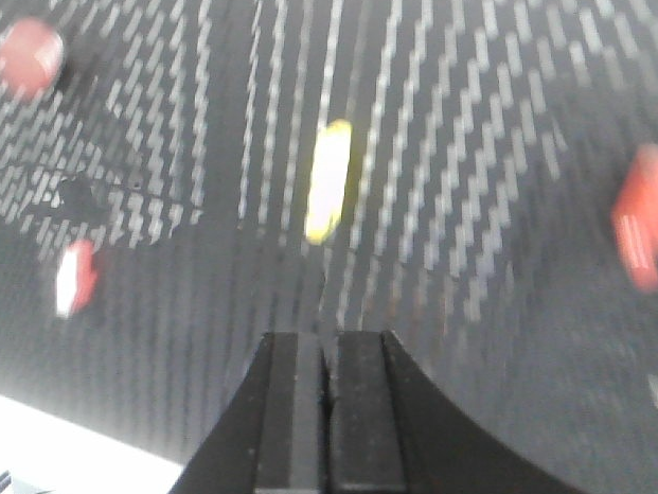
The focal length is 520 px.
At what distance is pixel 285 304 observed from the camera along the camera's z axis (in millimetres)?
371

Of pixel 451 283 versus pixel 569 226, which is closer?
pixel 569 226

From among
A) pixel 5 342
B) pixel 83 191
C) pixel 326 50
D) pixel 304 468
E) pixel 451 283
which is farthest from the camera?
pixel 5 342

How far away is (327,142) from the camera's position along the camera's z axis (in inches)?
12.38

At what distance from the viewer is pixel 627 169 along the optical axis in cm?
28.0

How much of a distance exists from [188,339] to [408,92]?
0.812ft

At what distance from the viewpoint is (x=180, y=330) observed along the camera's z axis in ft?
1.335

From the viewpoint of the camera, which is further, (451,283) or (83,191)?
(83,191)

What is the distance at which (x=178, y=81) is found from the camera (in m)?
0.337

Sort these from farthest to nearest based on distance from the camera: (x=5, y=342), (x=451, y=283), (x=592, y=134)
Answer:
(x=5, y=342) → (x=451, y=283) → (x=592, y=134)

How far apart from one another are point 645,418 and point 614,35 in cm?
22.4

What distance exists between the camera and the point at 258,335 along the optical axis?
1.271ft

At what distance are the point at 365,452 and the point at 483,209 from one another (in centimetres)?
25.3

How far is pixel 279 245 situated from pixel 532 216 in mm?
161

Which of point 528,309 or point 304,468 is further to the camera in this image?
point 528,309

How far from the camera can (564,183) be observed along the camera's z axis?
0.956 ft

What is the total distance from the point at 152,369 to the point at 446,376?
235mm

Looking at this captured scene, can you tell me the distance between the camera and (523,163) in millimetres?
294

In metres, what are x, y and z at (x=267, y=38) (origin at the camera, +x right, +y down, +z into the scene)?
(-0.037, -0.125, 0.312)

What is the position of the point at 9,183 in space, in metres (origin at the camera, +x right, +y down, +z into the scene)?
(-0.249, -0.049, 0.409)

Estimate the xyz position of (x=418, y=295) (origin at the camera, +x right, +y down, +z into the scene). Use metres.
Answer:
(0.057, 0.031, 0.339)

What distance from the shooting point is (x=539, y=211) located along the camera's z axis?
0.300 meters

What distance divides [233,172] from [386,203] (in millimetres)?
104
